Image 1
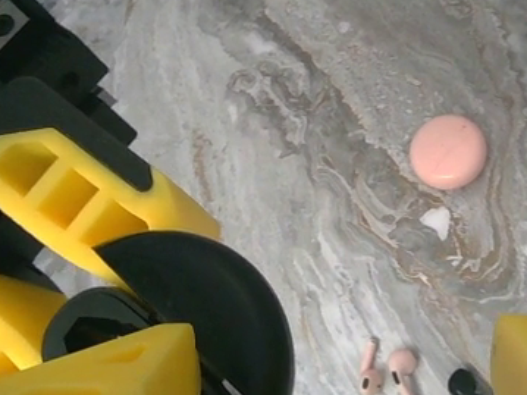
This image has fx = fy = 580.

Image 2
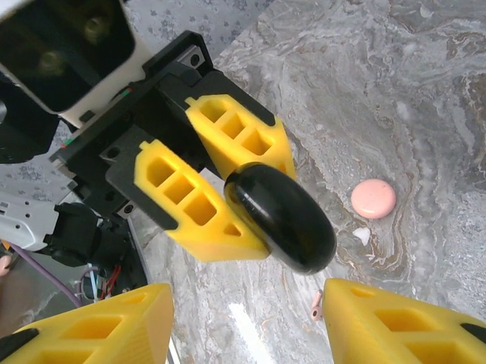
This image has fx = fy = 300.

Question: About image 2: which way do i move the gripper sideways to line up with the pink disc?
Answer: Right.

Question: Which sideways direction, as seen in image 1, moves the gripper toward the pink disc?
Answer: Right.

